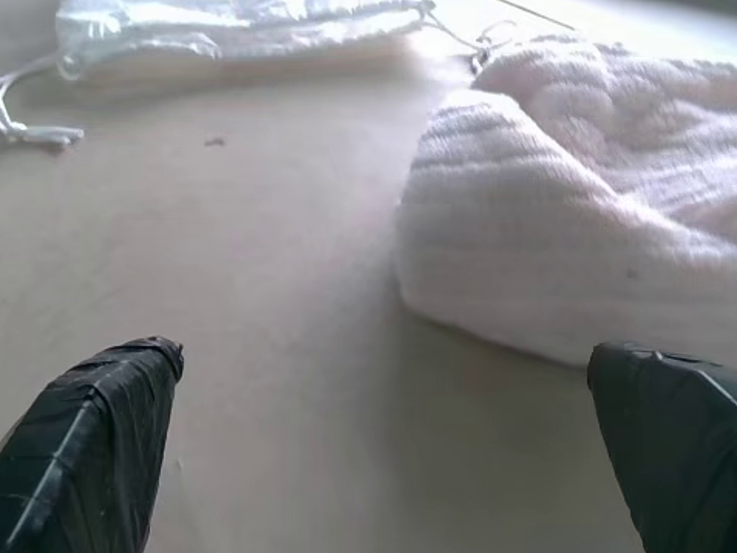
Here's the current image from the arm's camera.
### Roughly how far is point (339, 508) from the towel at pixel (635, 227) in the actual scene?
9.7 cm

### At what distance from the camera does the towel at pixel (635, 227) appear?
15.0 cm

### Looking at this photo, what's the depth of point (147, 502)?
8.2 cm

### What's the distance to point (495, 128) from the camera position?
18.5 cm

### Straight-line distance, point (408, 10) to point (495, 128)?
16.6 cm

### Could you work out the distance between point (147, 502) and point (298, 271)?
13.1 cm

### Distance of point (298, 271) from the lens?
20.8 cm

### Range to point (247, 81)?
30.7 cm

